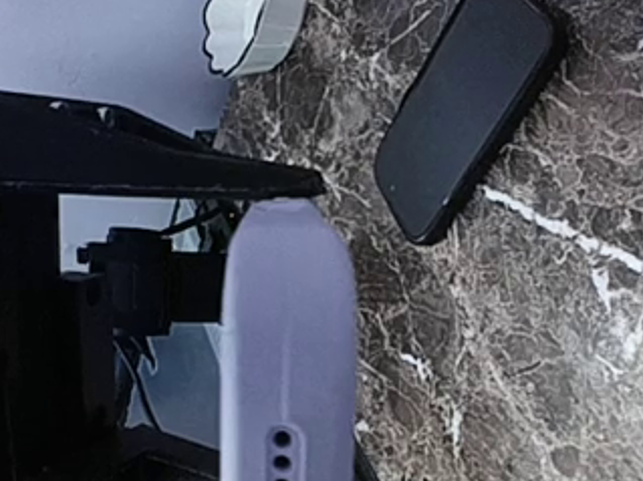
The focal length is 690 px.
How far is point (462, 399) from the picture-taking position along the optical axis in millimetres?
361

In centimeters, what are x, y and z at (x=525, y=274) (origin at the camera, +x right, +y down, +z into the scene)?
(9.9, 1.7, 32.7)

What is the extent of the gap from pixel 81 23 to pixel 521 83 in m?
0.473

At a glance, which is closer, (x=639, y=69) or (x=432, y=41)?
(x=639, y=69)

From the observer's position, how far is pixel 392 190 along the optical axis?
0.407 meters

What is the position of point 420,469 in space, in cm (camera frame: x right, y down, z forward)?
(5.8, 13.4, 38.7)

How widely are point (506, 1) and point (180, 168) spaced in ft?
0.789

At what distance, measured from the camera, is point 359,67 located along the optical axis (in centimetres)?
46.6

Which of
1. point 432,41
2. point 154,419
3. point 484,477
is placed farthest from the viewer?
point 154,419

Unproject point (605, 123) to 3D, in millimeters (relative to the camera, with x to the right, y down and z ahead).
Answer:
(127, -50, 286)

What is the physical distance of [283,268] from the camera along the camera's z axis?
6.3cm

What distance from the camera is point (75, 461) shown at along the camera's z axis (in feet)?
0.576

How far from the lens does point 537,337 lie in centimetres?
31.7

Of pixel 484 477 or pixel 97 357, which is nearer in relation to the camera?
pixel 97 357

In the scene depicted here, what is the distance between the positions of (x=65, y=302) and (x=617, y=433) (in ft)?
0.745

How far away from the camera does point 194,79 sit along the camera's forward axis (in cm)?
70.8

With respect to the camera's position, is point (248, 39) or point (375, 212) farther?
point (248, 39)

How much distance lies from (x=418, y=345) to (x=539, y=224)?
0.373 feet

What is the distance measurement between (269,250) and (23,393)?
5.46 inches

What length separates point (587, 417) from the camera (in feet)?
0.942

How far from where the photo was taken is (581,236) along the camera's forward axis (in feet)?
0.976

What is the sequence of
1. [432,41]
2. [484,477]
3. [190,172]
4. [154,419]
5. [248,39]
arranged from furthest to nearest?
1. [154,419]
2. [248,39]
3. [432,41]
4. [484,477]
5. [190,172]

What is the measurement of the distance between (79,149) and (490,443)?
0.272 meters
